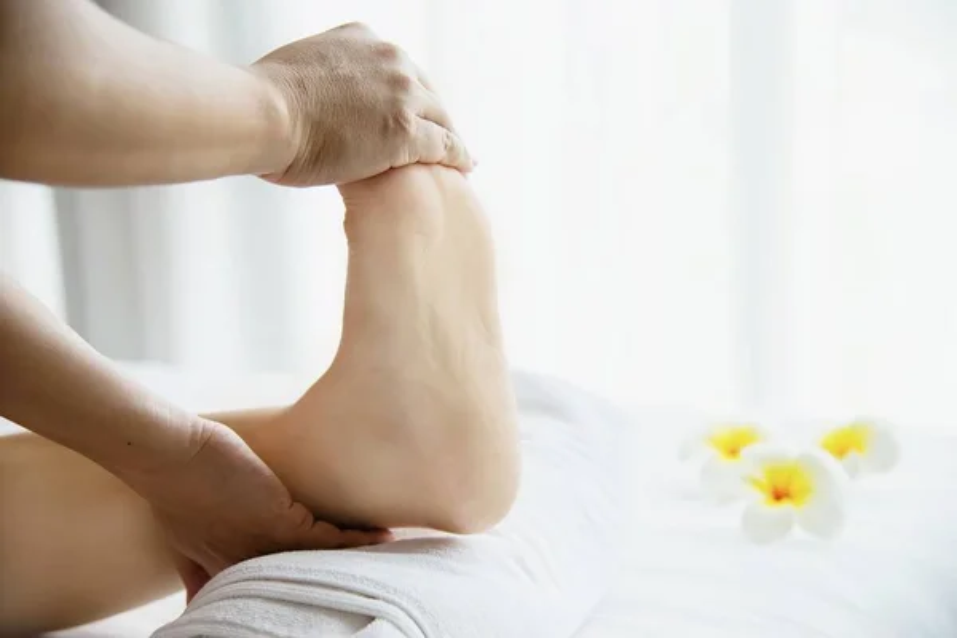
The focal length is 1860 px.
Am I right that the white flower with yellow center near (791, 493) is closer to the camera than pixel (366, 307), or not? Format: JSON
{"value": false}
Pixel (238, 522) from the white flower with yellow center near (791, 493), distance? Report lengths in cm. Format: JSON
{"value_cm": 37.8}
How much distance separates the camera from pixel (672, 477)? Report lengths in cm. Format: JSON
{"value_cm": 136.6}
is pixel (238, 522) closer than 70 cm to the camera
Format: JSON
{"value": false}
